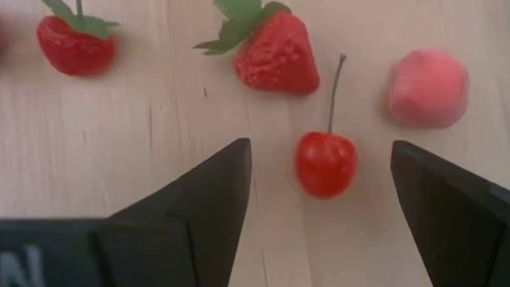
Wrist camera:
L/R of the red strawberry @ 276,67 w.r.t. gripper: Left.
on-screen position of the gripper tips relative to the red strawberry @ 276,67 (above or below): Below.
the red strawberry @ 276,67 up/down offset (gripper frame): 1 inch up.
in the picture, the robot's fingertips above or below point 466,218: Above.
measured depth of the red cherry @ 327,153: 5 inches.
